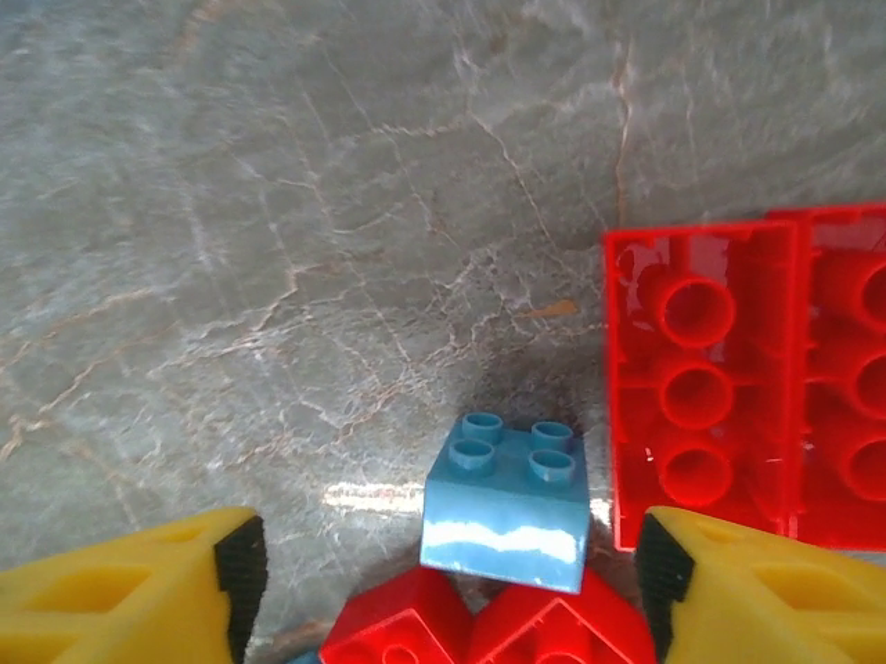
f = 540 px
How far apart are the fingertips and the small blue brick at (505, 505)? -> 14 millimetres
